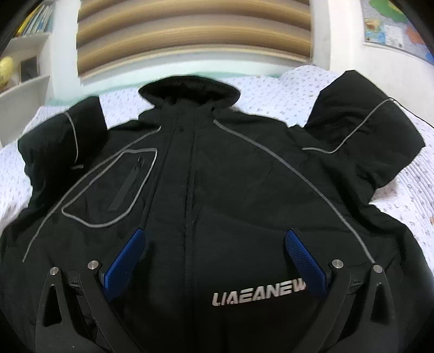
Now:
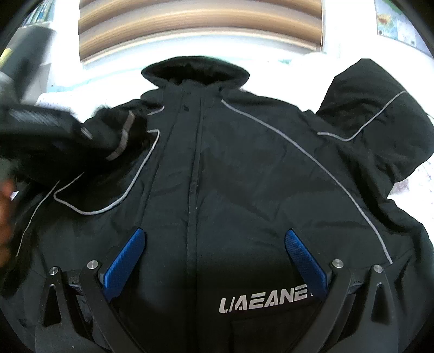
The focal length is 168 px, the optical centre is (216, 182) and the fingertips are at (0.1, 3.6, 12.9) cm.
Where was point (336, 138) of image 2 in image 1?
[320, 152]
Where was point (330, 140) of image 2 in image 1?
[314, 154]
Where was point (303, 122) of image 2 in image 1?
[289, 139]
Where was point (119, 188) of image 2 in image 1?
[122, 203]
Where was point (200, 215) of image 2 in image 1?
[196, 228]
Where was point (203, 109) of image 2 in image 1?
[197, 130]
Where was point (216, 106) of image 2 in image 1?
[209, 127]
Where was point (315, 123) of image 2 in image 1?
[300, 139]
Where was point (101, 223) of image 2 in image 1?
[107, 233]
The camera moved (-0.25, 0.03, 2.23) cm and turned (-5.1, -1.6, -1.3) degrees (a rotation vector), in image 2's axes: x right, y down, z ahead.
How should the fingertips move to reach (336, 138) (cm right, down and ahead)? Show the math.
In image 1: (320, 152)
Lens distortion: too large to triangulate
Estimated depth ≈ 19.3 cm
Right of the camera ≈ 17.6 cm
Down from the camera ≈ -6.4 cm
From the fingertips = (right, down, depth) − fingertips = (17.6, -6.4, 19.3) − (0.1, 3.6, 12.9) = (17.5, -10.0, 6.4) cm
Would closing now pinch that exact spot? no
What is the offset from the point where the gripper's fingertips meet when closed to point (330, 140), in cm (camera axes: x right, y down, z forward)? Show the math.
In image 1: (314, 154)
Lens distortion: too large to triangulate
Estimated depth ≈ 19.2 cm
Right of the camera ≈ 16.3 cm
Down from the camera ≈ -5.9 cm
From the fingertips = (right, down, depth) − fingertips = (16.3, -5.9, 19.2) − (0.1, 3.6, 12.9) = (16.2, -9.5, 6.3) cm
Would closing now pinch that exact spot? no
